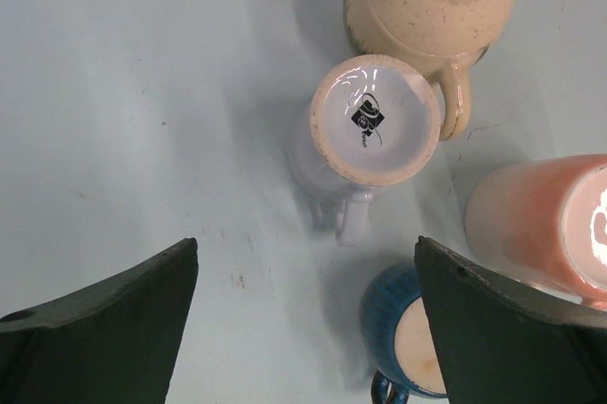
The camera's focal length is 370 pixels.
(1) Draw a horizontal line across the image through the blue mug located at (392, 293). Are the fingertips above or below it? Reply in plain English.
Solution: In the image, the fingertips are above the blue mug located at (392, 293).
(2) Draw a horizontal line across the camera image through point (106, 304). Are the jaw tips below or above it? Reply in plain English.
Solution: The jaw tips appear above point (106, 304) in the camera image.
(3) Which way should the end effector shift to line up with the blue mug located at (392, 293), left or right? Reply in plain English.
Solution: For the blue mug located at (392, 293), it's right.
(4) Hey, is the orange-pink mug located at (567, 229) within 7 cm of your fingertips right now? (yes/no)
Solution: No.
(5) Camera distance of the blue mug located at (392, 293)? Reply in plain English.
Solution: I'd estimate 22.7 cm.
